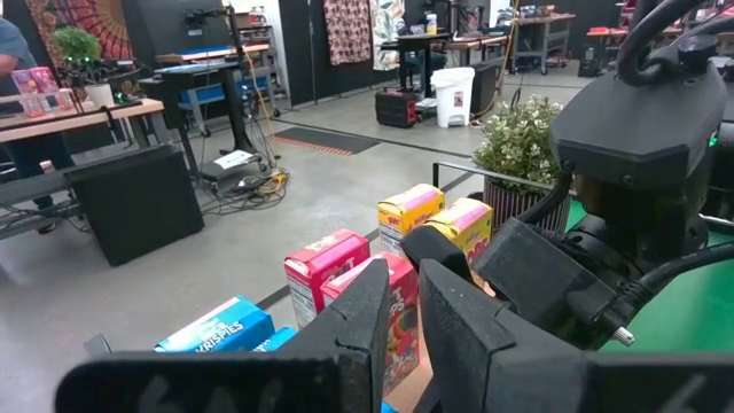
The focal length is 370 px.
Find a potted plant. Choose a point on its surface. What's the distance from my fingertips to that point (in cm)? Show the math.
Where the fingertips would meet: pixel (404, 274), depth ≈ 11.0 cm
Potted plant: pixel (83, 70), depth ≈ 229.7 cm
Forward = object depth − fingertip depth = 229.7 − 11.0 = 218.7 cm
Right of the fingertips ≈ -180.5 cm
Down from the fingertips ≈ -89.0 cm
Straight-line distance = √(forward² + right² + down²) = √(218.7² + (-180.5)² + (-89.0)²) = 297.2 cm
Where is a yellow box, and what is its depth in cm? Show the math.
Position in the image: (406, 210)
Opposite edges: (381, 237), (430, 185)
Span in the image = √((430 − 381)² + (237 − 185)²) = 71 px
True span ≈ 8.4 cm
Distance from the camera = focal length × true span ÷ span in the image = 370 × 8.4 ÷ 71 = 43.8 cm
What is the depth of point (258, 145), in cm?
383.2
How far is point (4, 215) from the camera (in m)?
2.459
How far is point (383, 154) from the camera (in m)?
3.546
